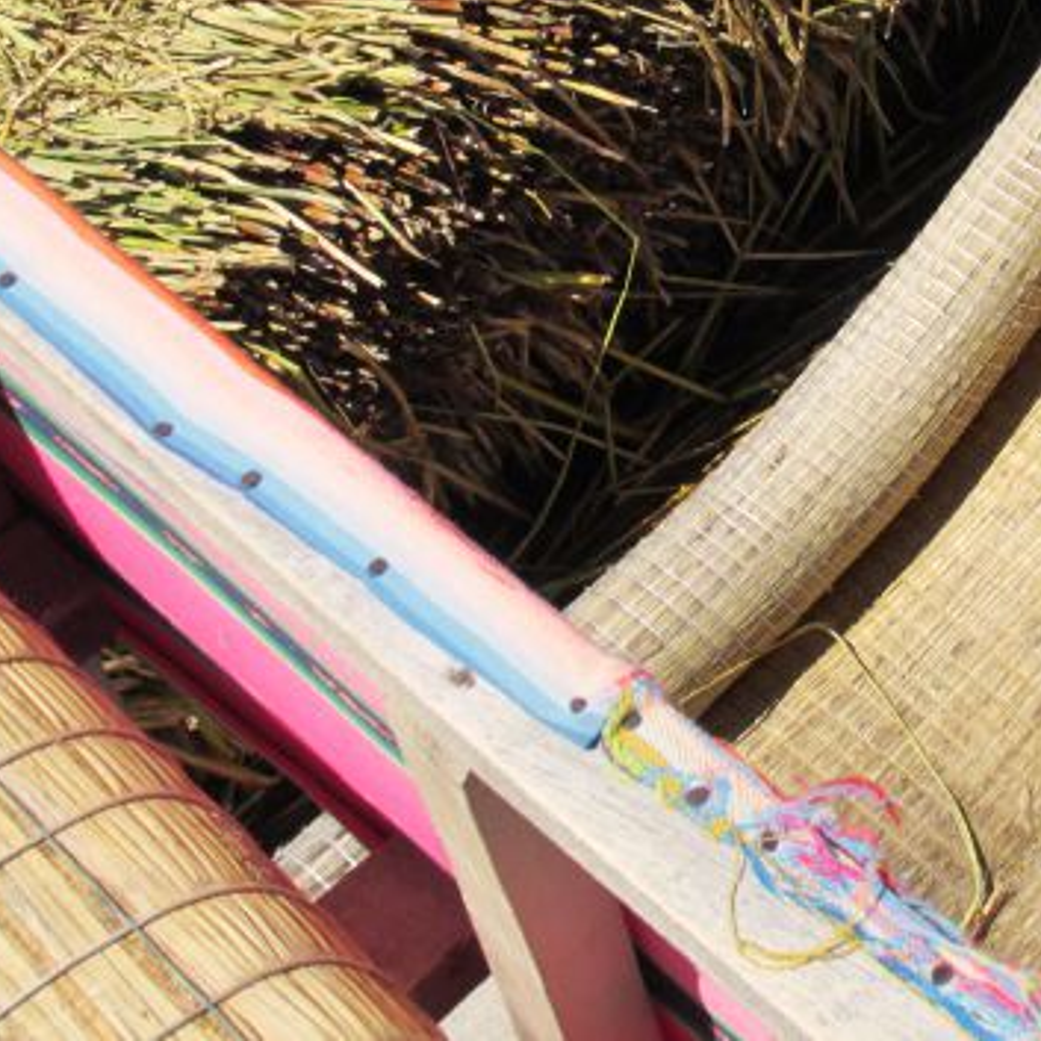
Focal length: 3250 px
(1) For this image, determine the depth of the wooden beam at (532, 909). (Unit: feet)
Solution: 9.6 ft
